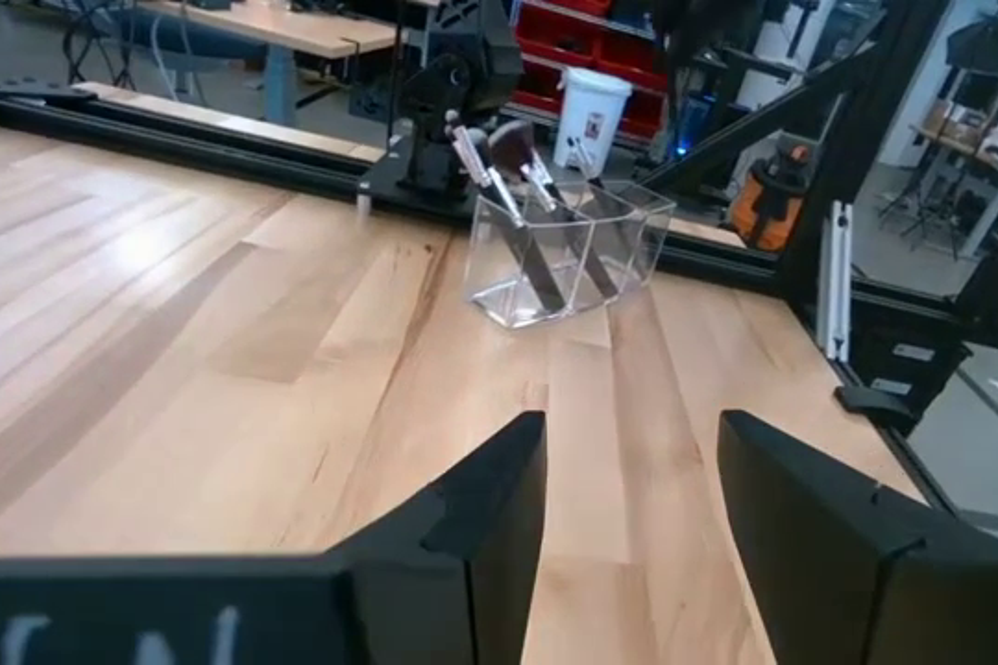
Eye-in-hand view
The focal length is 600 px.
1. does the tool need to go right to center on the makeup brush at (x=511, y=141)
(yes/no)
no
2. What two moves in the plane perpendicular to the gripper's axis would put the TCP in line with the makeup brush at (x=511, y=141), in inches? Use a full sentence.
To line the gripper up with the makeup brush at (x=511, y=141) in its own frame, it should move 2.4in to the left and 1.7in up.
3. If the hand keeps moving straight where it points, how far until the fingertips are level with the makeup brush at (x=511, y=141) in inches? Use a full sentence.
Counting only the direction the gripper points, the makeup brush at (x=511, y=141) is ahead of the jaw tips by 13.0in.
